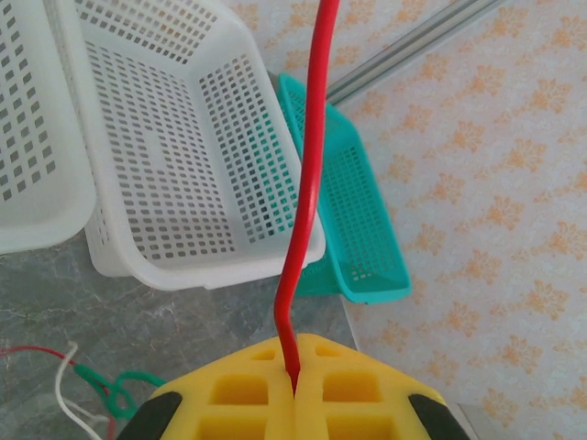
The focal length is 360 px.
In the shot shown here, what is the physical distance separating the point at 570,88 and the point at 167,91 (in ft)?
1.91

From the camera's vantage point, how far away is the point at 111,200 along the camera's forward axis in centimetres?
22.4

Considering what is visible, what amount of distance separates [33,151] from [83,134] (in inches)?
1.39

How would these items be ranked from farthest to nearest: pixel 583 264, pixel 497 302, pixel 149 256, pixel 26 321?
pixel 497 302, pixel 583 264, pixel 149 256, pixel 26 321

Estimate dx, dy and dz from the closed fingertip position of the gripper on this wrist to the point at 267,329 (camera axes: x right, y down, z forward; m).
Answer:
(-0.028, 0.101, 0.355)

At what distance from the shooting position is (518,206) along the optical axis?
1.847 ft

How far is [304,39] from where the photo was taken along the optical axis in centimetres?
58.9

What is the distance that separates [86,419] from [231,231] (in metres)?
0.25

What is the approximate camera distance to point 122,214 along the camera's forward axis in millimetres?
228

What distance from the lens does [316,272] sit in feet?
1.52

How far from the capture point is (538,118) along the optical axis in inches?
21.76

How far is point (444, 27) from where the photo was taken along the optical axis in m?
0.61

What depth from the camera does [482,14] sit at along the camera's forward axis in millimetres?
596

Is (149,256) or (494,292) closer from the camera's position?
(149,256)

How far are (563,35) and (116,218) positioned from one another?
0.67 meters

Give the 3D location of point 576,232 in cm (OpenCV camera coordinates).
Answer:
(41.9, 1.7, 52.1)

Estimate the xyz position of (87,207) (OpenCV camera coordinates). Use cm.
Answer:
(-12.1, -0.8, 21.5)

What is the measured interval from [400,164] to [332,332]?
332mm

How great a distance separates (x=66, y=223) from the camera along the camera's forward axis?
0.651 feet

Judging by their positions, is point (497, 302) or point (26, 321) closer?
point (26, 321)

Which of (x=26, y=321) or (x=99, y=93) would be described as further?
(x=99, y=93)

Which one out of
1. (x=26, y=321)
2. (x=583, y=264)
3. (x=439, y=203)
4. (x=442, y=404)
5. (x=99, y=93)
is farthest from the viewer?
(x=439, y=203)

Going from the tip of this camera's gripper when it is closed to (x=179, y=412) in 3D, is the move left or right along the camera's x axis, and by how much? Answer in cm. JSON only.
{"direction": "left", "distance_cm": 1.9}

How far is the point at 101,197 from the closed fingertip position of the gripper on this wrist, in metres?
0.18

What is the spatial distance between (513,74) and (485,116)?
0.07 meters

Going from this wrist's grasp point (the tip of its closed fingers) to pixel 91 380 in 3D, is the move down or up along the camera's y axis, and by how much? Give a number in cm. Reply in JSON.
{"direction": "down", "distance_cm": 8.7}

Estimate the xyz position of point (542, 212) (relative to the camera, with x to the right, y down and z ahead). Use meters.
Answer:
(0.387, -0.013, 0.545)
